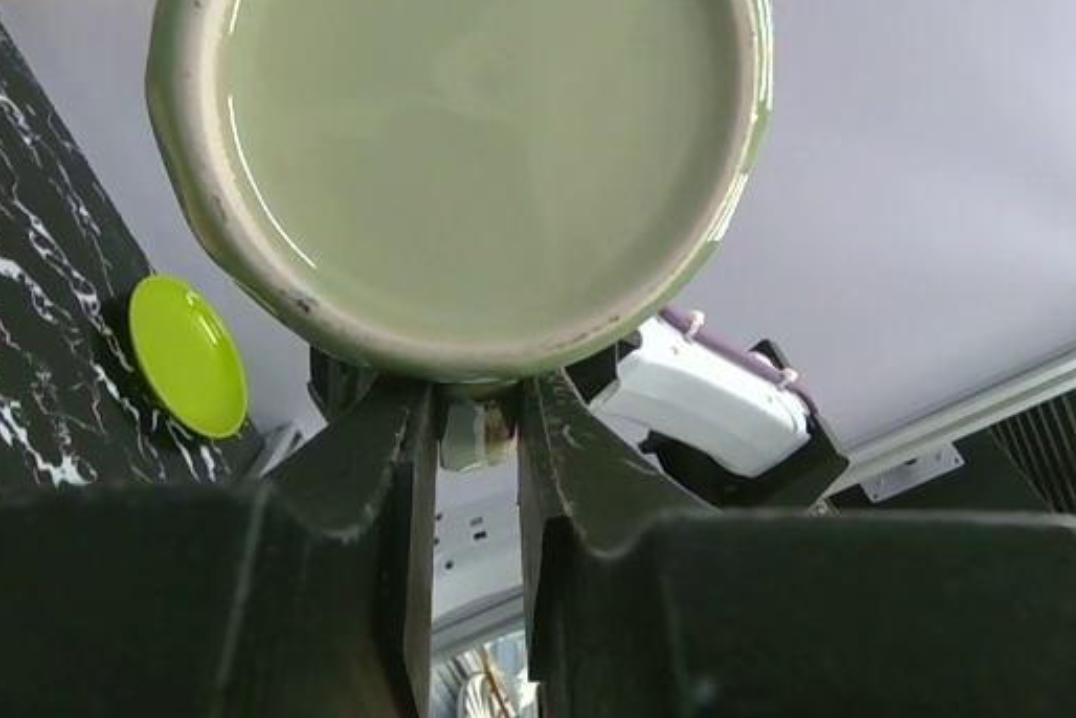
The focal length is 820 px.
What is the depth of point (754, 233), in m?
0.796
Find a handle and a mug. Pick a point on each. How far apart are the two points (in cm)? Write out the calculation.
Handle: pixel (482, 442), depth ≈ 12.7 cm
Mug: pixel (459, 61), depth ≈ 9.7 cm
Offset in the image plane ≈ 5.2 cm
Depth offset = 12.7 - 9.7 = 3.0 cm
Total distance = √(offset in the image plane² + depth offset²) = √(5.2² + 3.0²) = 6.0 cm
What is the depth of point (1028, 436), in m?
3.323
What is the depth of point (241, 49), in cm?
9.5
